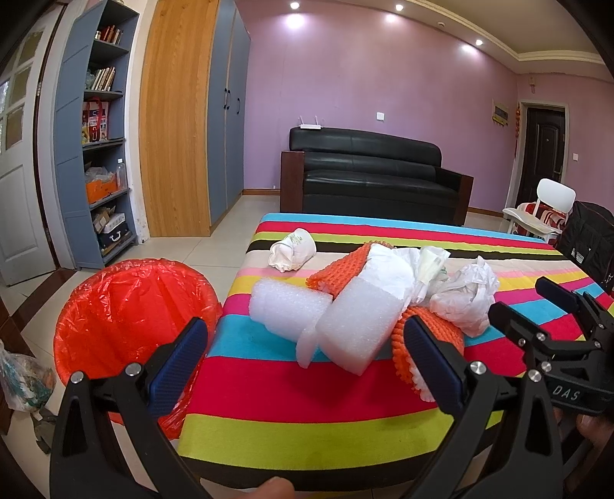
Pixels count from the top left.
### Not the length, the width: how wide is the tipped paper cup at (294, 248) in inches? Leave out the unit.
2.1

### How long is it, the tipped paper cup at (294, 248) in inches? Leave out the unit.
3.3

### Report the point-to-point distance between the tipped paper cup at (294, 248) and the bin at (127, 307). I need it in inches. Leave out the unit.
12.4

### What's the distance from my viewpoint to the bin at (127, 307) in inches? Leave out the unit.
12.6

